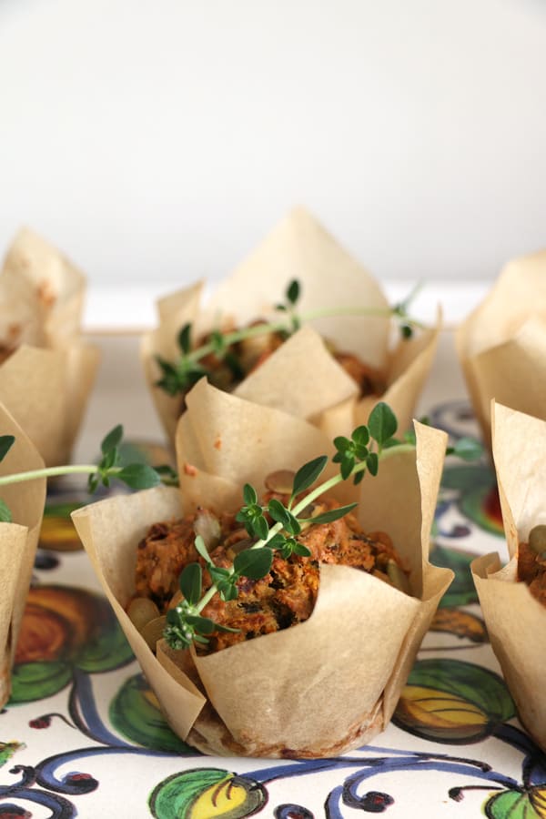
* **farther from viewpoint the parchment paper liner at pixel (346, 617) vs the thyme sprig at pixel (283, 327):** the thyme sprig
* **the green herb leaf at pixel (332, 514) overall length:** 0.4 in
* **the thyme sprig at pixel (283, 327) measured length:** 3.1 in
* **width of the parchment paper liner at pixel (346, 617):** 3.4 in
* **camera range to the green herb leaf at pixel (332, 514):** 14.9 in
